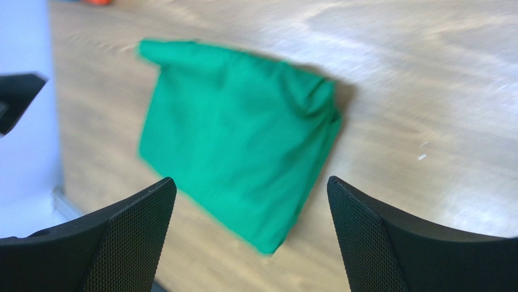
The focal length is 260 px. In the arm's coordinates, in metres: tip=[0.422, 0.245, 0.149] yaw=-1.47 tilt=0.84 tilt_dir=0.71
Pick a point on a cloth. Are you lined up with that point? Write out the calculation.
Cloth: pixel (243, 120)
Going straight down, the gripper lands at: (318, 149)
Gap right in the image ~ -0.074 m
Gap up in the image ~ 0.024 m
Image right, in the arm's axes = (cos(yaw), sin(yaw)) = (cos(-1.47), sin(-1.47)) = (0.101, -0.995)
Image up, in the arm's axes = (-sin(yaw), cos(yaw)) = (0.995, 0.101)
Move = gap right * image right + gap up * image up = -0.074 * (0.101, -0.995) + 0.024 * (0.995, 0.101) = (0.016, 0.076) m
Goal = tip + move = (0.422, 0.245) + (0.016, 0.076) = (0.438, 0.321) m
Length of the move = sqrt(0.016**2 + 0.076**2) = 0.078 m
Lined up (within 0.02 m)? 0.078 >= 0.02, so no
